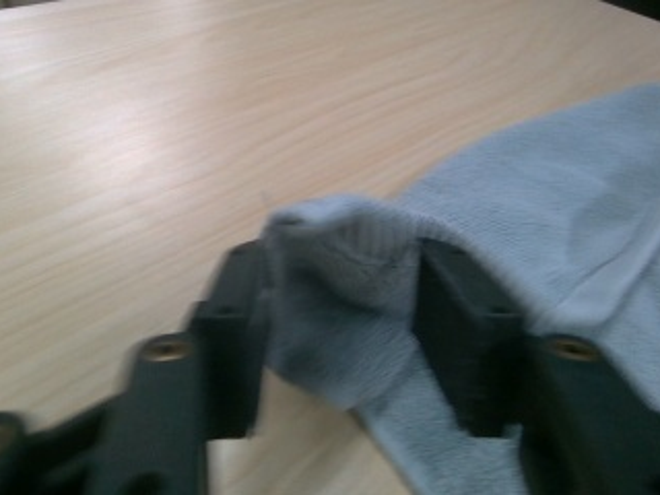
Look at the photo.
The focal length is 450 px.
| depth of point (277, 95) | 282 millimeters. |
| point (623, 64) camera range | 401 millimeters. |
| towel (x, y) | (564, 194) |
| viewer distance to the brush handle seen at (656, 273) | Not in the image. |
